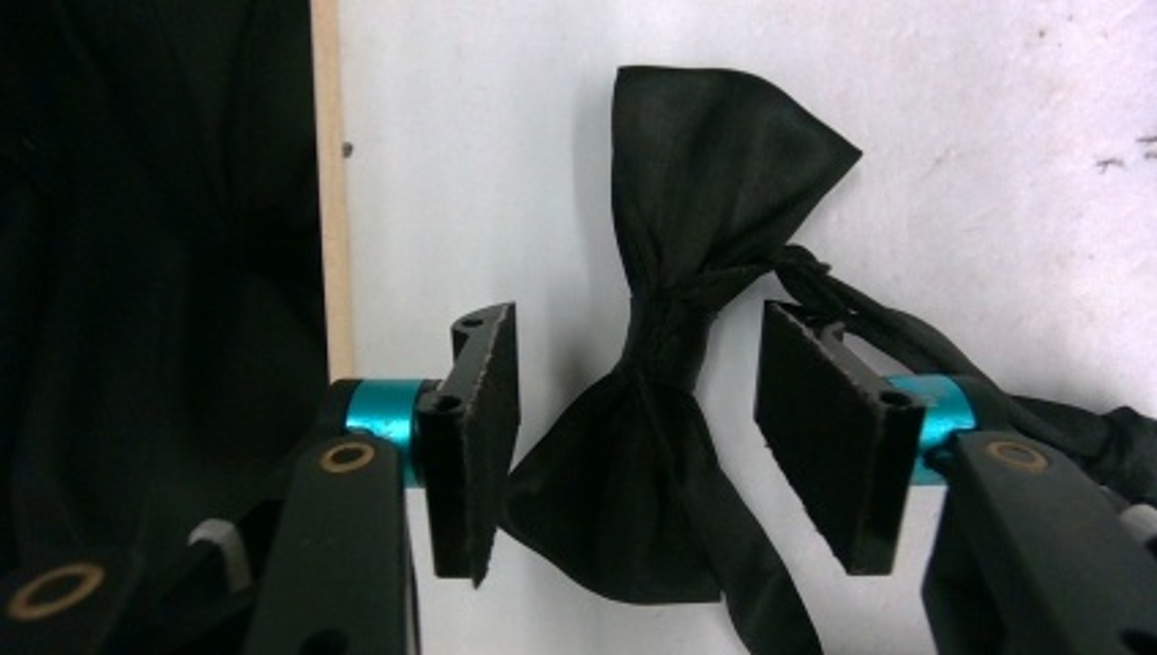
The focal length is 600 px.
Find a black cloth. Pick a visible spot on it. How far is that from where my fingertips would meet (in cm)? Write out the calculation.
Where the fingertips would meet: at (625, 360), depth ≈ 11.2 cm
Black cloth: at (623, 503), depth ≈ 11.0 cm
Ahead = object depth - fingertip depth = 11.0 - 11.2 = -0.2 cm
Right of the fingertips ≈ -0.1 cm
Down from the fingertips ≈ 2.6 cm
Total distance = √(ahead² + right² + down²) = √((-0.2)² + (-0.1)² + 2.6²) = 2.6 cm
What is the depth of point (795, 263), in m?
0.093
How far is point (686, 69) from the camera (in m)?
0.114
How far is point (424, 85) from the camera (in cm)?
13.1
